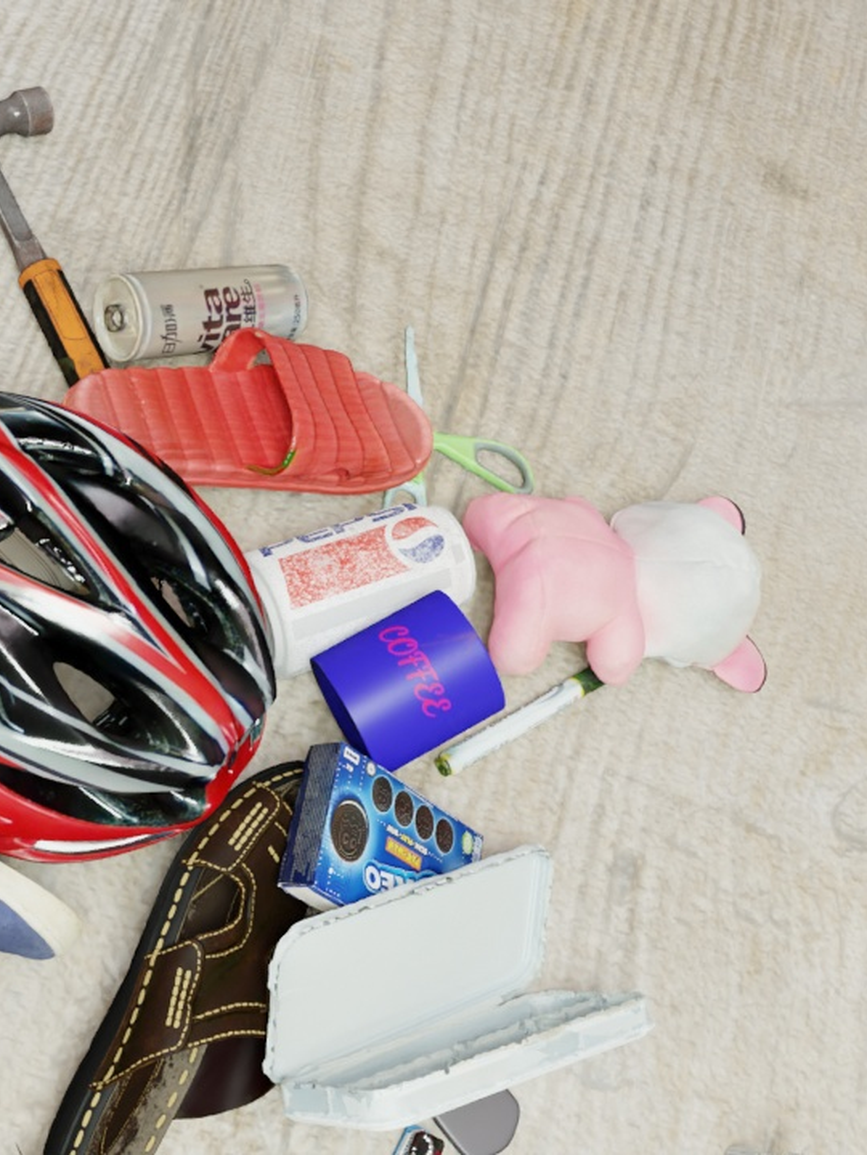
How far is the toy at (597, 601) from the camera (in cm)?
93.4
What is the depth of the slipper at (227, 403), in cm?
90.3
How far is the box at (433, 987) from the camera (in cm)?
77.5
